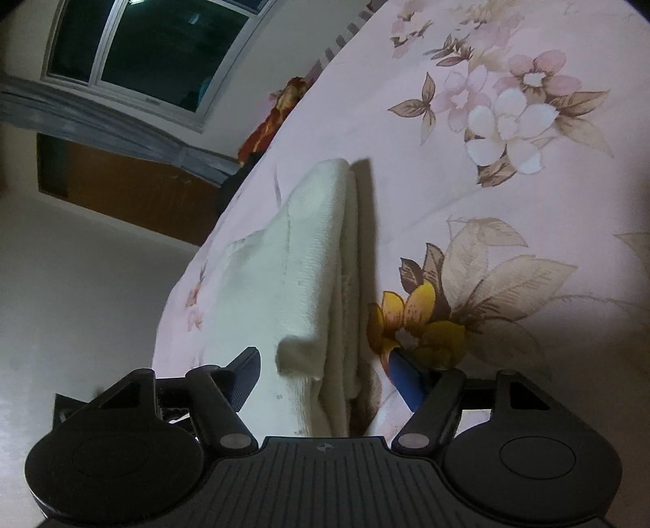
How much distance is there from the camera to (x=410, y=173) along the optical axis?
0.181 metres

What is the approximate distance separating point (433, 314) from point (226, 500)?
0.412 feet

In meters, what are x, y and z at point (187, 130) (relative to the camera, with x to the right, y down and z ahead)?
(-0.963, -1.047, 1.756)

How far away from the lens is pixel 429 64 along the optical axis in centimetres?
18.4

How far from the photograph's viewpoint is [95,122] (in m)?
1.388

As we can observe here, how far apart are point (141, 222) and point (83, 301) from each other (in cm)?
91.6

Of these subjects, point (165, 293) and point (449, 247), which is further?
point (165, 293)

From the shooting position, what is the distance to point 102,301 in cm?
202.1

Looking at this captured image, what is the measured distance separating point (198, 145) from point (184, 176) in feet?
1.001

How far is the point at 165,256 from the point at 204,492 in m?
3.000

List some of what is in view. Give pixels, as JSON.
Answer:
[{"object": "window", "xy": [154, 53]}, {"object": "red-orange cloth", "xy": [276, 118]}]

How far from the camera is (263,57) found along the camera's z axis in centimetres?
140.8

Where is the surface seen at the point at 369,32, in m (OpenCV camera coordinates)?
(0.053, -0.302, 0.274)

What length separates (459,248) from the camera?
14.0 cm

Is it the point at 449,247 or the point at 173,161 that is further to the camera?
the point at 173,161

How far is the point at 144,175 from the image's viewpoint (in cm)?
196.2

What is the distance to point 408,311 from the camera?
0.157 meters

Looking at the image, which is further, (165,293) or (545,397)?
(165,293)
